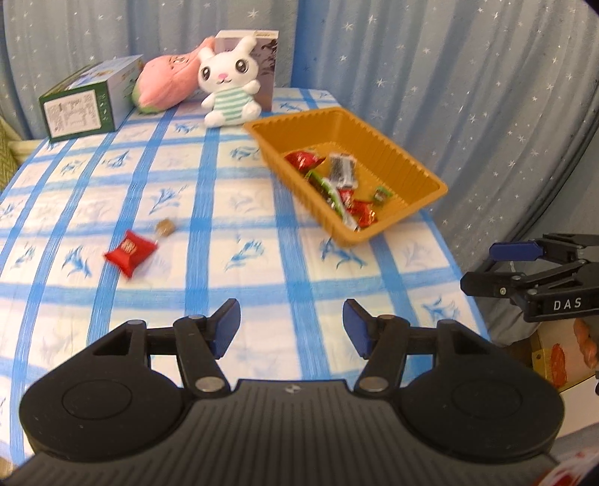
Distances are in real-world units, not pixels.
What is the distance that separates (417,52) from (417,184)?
0.495 m

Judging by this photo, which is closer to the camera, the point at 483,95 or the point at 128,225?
the point at 128,225

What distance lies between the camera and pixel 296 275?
329mm

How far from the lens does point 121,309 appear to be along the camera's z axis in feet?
0.873

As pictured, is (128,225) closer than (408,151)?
Yes

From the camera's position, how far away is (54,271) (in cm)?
27.5

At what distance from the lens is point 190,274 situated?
31.1 cm

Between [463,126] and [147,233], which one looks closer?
[147,233]

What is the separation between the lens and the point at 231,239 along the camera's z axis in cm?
35.3

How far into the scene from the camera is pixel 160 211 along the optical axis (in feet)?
1.211

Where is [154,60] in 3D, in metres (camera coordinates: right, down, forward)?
(-0.329, -0.419, 0.509)

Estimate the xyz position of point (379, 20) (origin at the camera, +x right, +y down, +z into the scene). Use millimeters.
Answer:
(234, -580, 555)

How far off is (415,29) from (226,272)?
0.788 m

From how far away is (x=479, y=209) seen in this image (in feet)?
3.397

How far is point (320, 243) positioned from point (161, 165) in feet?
0.983

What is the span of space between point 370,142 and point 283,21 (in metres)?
0.466

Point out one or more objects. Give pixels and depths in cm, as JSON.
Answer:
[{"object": "red snack packet", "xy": [129, 252], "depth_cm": 28.8}, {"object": "orange tray", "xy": [405, 157], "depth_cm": 41.6}, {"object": "grey carton", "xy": [268, 56], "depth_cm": 50.6}, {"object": "small brown candy", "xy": [166, 227], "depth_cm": 34.0}, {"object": "green-and-white box", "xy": [81, 108], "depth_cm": 43.3}, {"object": "white bunny plush", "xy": [228, 86], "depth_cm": 47.7}]

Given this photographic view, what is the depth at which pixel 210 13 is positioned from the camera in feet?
2.004
